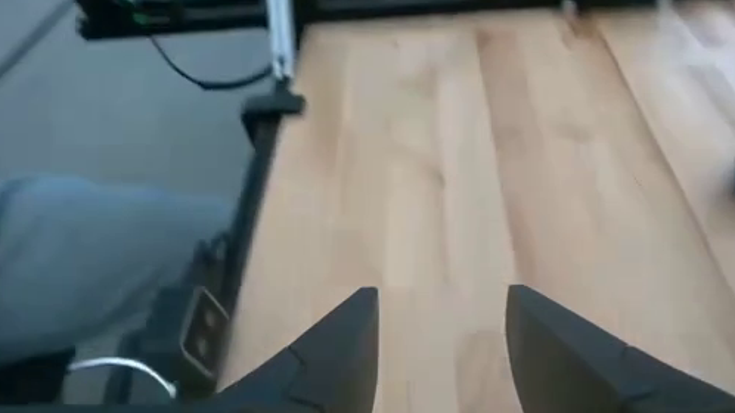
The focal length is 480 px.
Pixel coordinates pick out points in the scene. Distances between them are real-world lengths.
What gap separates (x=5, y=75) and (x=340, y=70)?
2.37 meters

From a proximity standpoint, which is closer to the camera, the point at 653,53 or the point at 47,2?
the point at 653,53

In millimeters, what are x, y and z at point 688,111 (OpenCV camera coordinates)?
(286, -85, 408)

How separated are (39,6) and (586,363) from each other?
3.35 meters

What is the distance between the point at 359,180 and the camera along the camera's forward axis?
1.313ft

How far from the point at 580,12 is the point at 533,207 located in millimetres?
306

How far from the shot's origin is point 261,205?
1.294ft

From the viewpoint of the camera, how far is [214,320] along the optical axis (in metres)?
0.29

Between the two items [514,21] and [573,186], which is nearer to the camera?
[573,186]

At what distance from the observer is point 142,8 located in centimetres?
61.0

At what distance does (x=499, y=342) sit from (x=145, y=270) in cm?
41.3

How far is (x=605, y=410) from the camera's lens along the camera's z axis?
62 millimetres

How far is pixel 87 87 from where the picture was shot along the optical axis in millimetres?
2098

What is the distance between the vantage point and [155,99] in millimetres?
1978

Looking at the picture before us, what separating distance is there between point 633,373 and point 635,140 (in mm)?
389

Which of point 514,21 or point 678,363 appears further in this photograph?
point 514,21

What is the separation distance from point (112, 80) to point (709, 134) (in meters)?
2.24

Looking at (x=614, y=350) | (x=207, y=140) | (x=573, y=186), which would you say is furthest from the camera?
(x=207, y=140)

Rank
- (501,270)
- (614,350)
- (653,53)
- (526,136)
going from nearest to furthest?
(614,350)
(501,270)
(526,136)
(653,53)

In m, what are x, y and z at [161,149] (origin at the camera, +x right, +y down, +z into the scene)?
(-0.721, -0.199, 1.756)

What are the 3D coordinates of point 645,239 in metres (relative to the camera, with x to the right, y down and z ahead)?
(0.198, 0.023, 0.325)

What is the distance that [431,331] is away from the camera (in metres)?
0.30

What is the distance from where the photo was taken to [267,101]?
1.562 feet
